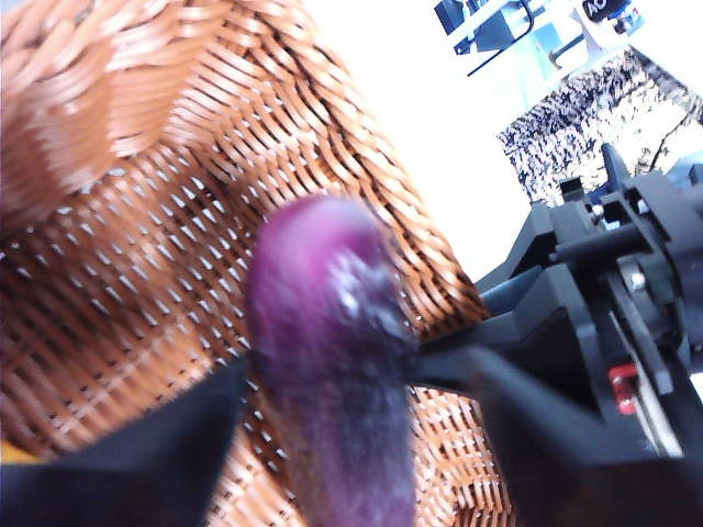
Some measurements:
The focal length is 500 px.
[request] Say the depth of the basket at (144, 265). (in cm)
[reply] 21.7 centimeters.
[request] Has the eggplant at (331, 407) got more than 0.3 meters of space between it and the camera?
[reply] No
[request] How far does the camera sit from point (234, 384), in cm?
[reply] Somewhere near 10.7 centimeters.
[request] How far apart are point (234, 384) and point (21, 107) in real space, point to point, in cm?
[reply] Just about 10.5 centimeters.
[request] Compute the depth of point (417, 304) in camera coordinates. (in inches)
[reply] It's about 8.0 inches away.
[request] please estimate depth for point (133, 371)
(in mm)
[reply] Depth: 204 millimeters.
